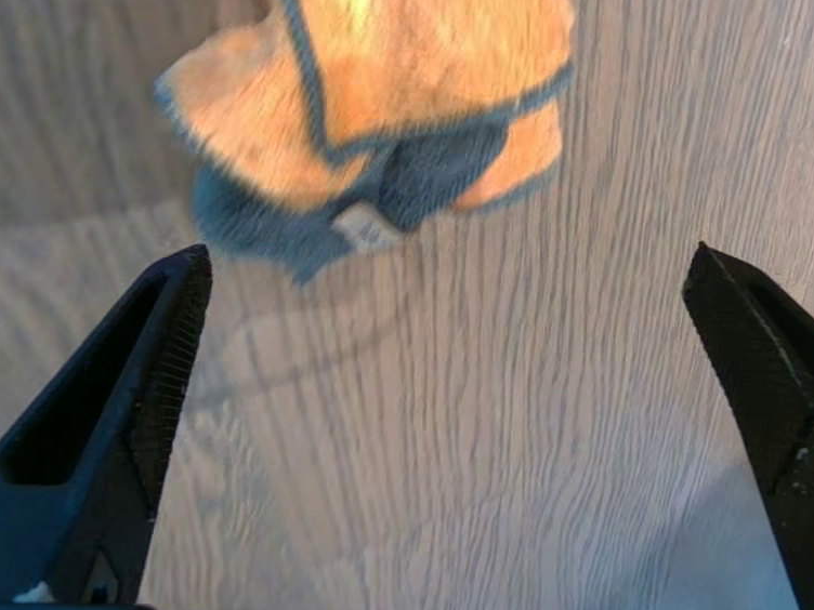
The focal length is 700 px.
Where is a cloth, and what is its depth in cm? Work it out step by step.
Position in the image: (359, 109)
Edge pixels: (156, 96), (554, 96)
Span in the image = 554 − 156 = 398 px
Physical span ≈ 10.6 cm
Depth = focal length × physical span ÷ span in the image = 700 × 10.6 ÷ 398 = 18.6 cm
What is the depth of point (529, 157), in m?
0.207
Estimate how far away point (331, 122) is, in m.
0.178
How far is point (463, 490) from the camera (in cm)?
36.3
